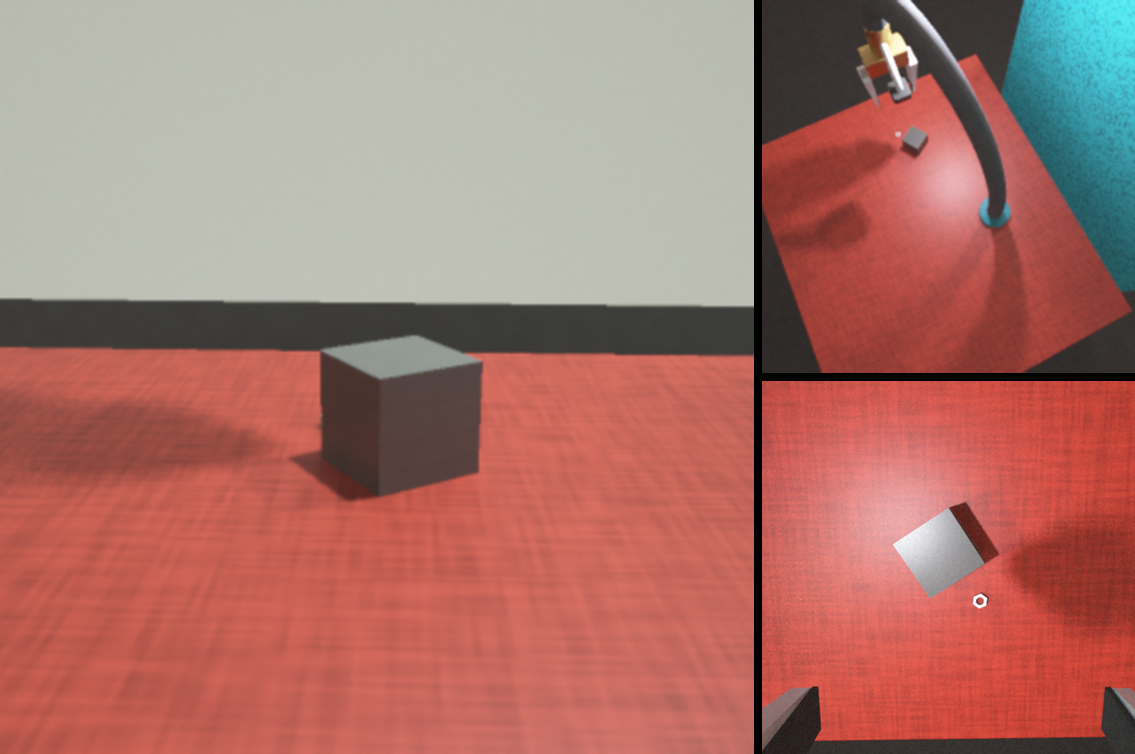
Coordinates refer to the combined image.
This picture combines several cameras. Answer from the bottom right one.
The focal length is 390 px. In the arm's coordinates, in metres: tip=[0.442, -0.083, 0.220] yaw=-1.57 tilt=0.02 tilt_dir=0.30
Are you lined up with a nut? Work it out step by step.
Nut: pixel (982, 603)
Where the gripper would land: (965, 570)
Error right in the image ≈ 0.017 m
Error up in the image ≈ -0.042 m
Image right, in the arm's axes = (cos(yaw), sin(yaw)) = (cos(-1.57), sin(-1.57)) = (0.001, -1.000)
Image up, in the arm's axes = (-sin(yaw), cos(yaw)) = (1.000, 0.001)
Move = error right * image right + error up * image up = 0.017 * (0.001, -1.000) + (-0.042) * (1.000, 0.001) = (-0.042, -0.017) m
Target = tip + move = (0.442, -0.083) + (-0.042, -0.017) = (0.400, -0.100) m
Distance to move = sqrt((-0.042)^2 + (-0.017)^2) = 0.045 m
Lined up (within 0.02 m)? 0.045 >= 0.02, so no
